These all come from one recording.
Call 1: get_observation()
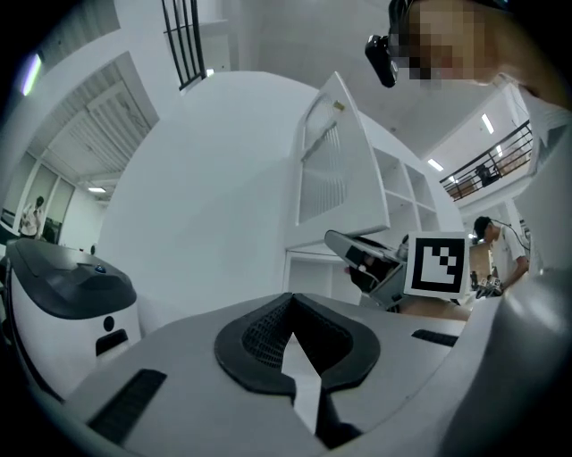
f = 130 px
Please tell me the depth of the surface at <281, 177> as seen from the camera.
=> Approx. 29.7 inches
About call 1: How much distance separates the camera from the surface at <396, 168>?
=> Approx. 27.4 inches
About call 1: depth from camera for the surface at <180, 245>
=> Approx. 22.5 inches
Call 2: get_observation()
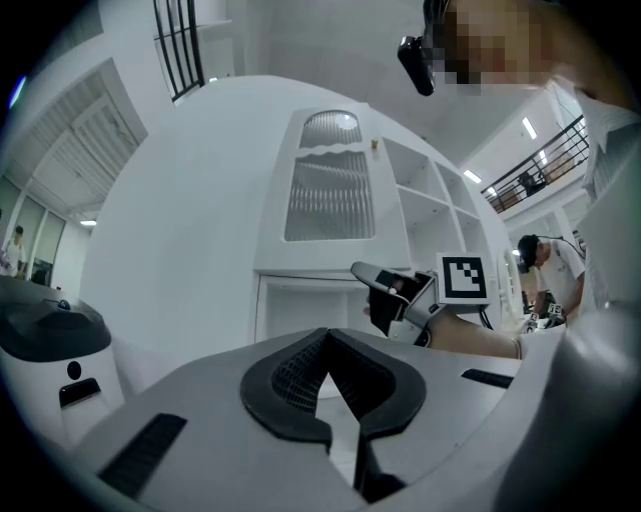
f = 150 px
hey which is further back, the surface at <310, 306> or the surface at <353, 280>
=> The surface at <310, 306>
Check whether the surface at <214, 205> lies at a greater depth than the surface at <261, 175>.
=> No
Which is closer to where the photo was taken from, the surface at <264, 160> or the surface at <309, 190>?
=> The surface at <309, 190>
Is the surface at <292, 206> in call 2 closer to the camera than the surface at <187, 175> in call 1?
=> Yes
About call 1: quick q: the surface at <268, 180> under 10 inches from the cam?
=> No
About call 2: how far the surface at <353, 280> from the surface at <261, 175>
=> Approx. 25.2 inches
